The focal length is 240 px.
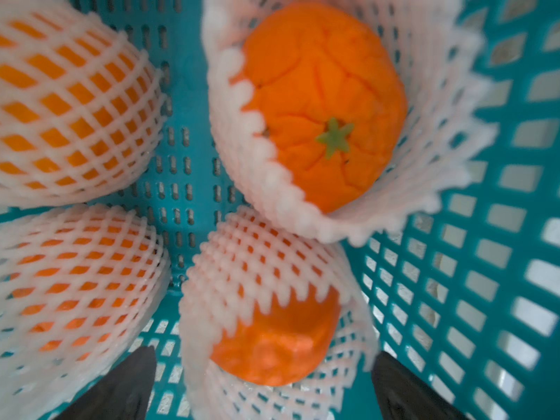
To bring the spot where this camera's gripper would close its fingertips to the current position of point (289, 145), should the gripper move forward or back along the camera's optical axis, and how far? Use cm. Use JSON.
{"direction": "back", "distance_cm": 1.9}

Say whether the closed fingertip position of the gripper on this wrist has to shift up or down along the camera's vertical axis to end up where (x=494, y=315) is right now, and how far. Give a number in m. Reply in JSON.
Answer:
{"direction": "up", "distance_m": 0.025}

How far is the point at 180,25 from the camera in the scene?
12.0 centimetres

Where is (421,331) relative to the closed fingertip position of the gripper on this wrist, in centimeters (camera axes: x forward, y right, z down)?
(0.5, 6.3, -0.7)

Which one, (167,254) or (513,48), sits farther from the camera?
(167,254)

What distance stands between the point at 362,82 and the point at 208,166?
9.5 cm

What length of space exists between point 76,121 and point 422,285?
0.463 feet

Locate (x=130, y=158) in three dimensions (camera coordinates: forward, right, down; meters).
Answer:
(0.105, -0.069, -0.022)

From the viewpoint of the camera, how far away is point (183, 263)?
157 millimetres

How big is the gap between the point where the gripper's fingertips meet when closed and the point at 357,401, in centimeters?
6.5

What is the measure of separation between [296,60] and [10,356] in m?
0.134

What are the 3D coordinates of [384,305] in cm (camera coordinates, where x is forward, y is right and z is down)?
(12.1, 5.3, 4.6)

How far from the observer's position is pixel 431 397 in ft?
0.220

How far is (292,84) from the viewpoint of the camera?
70mm

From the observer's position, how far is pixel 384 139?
0.255 feet

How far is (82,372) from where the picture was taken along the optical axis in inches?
3.57

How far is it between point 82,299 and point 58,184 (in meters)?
0.044

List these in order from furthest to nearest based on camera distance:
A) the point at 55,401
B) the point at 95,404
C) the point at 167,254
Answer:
the point at 167,254 > the point at 55,401 > the point at 95,404

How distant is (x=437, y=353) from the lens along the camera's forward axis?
9.1cm

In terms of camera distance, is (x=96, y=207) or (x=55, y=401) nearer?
(x=55, y=401)

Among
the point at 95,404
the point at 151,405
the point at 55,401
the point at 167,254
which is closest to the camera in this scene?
the point at 95,404

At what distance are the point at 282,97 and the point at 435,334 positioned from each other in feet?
0.322

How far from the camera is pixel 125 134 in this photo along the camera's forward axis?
0.096 metres

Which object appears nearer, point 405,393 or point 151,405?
point 405,393

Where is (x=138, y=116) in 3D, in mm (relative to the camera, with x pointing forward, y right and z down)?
(101, -62, -38)

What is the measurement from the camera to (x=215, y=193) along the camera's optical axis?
143 millimetres

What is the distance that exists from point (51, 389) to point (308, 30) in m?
0.148
